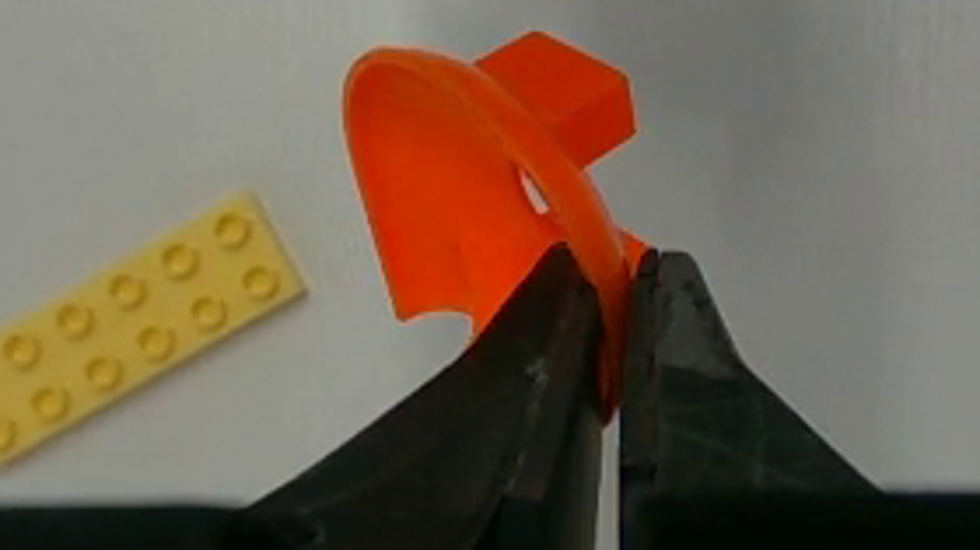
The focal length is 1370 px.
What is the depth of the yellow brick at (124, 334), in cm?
36.8
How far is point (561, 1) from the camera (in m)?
0.38
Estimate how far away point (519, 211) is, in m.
0.16
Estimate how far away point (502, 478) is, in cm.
8.8
